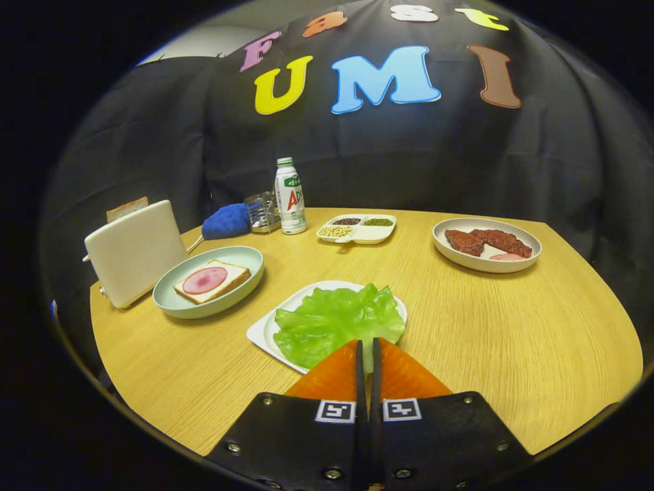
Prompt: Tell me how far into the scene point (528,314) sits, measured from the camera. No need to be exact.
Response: Approx. 17 centimetres.

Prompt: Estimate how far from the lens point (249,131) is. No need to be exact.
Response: Approx. 91 centimetres.

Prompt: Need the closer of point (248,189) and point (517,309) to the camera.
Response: Point (517,309).

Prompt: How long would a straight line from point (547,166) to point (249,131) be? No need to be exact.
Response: Approx. 122 centimetres.

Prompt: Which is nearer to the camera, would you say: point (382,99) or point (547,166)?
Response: Point (547,166).

